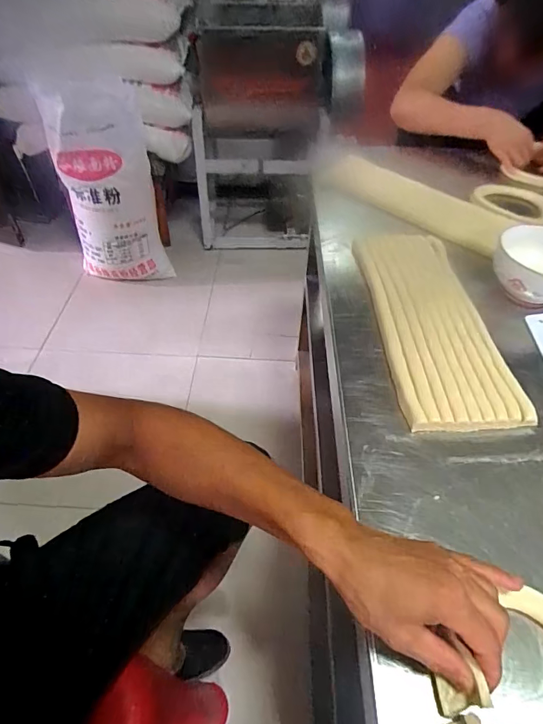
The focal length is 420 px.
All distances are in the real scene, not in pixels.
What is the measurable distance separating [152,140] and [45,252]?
2.811 ft

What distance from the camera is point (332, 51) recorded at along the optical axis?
1579 mm

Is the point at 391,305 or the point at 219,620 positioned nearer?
the point at 391,305

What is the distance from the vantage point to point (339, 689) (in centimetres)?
87.6

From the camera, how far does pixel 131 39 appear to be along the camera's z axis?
1.61 meters

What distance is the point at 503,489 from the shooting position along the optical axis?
1.445ft

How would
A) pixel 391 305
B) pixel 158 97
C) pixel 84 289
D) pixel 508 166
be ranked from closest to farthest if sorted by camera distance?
pixel 391 305 < pixel 508 166 < pixel 158 97 < pixel 84 289

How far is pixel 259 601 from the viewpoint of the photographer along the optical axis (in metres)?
1.08

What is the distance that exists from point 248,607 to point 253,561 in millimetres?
107

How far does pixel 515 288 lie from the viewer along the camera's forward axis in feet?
2.03

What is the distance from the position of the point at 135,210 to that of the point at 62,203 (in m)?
0.58

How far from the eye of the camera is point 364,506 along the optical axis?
1.398 ft

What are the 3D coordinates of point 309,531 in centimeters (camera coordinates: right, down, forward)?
(3.1, 13.6, 34.1)

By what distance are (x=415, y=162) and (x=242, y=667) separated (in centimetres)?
132.9

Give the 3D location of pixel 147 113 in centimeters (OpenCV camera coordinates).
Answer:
(-48.6, -97.7, 166.4)

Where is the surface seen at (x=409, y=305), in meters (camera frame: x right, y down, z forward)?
(0.196, -0.080, 0.602)

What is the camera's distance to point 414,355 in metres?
0.55

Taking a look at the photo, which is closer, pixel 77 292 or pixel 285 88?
pixel 285 88

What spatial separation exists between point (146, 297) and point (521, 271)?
169.6 cm

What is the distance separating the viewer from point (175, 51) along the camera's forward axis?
160.9cm

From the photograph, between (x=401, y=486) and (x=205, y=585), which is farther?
(x=205, y=585)

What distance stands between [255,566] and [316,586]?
0.16m

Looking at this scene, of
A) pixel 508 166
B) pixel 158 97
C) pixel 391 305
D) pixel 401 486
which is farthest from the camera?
pixel 158 97
